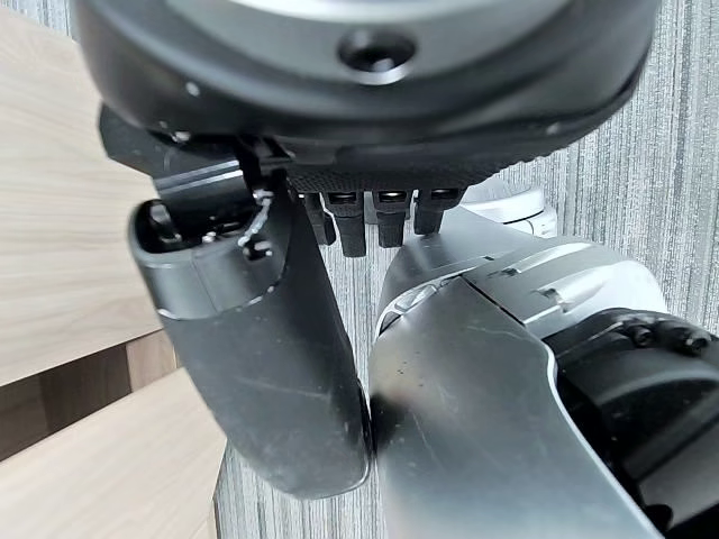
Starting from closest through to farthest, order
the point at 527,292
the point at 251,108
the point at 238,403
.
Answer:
the point at 251,108 → the point at 238,403 → the point at 527,292

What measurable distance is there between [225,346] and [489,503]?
0.05 meters

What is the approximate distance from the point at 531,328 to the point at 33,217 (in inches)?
17.50

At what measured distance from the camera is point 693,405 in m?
0.05

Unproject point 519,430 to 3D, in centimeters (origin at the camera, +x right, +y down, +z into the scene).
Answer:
(2.9, 2.7, 6.0)

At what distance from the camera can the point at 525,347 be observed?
7.8 cm

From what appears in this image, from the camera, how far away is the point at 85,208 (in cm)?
37.9

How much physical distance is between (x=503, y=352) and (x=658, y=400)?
3.0 cm

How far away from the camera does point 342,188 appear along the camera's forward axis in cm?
7.8

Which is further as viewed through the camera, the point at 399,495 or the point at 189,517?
the point at 189,517

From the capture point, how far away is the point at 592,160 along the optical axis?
0.43 metres

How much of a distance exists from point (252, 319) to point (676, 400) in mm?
75

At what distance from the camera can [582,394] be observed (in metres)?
0.06

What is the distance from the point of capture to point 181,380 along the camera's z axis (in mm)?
527

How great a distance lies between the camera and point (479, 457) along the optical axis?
61mm

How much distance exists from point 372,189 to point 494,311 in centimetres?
5.8

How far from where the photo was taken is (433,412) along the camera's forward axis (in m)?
0.09

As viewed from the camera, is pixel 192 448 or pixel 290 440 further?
pixel 192 448

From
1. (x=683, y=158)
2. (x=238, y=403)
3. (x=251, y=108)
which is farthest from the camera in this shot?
(x=683, y=158)

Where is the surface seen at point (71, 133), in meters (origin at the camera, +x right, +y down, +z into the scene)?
(-0.313, -0.162, 0.363)

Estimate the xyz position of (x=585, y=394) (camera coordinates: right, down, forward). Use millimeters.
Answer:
(42, 21, 62)

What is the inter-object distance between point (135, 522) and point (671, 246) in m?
0.78

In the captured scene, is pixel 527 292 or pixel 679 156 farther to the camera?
pixel 679 156
